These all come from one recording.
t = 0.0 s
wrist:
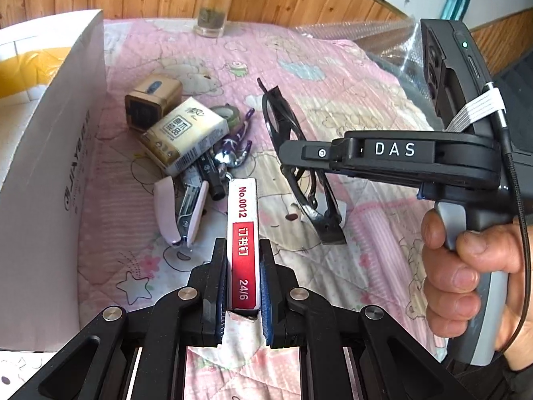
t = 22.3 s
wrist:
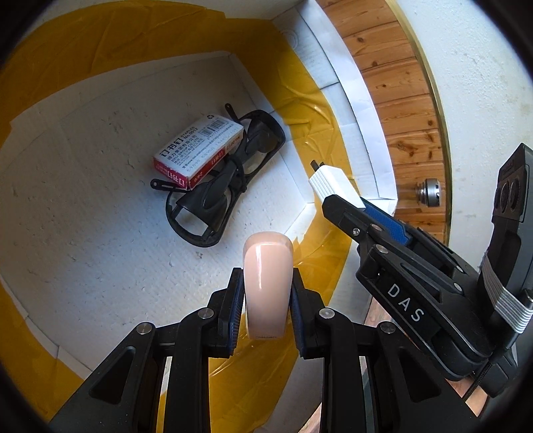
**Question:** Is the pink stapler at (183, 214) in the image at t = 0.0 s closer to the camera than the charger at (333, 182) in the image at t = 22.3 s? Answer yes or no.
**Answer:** No.

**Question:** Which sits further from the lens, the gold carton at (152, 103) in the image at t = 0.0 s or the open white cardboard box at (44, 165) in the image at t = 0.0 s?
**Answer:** gold carton

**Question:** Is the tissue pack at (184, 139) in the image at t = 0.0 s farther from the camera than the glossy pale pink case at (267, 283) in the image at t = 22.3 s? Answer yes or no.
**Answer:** Yes.

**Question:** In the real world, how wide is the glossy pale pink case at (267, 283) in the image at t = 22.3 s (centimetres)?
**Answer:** 2.2

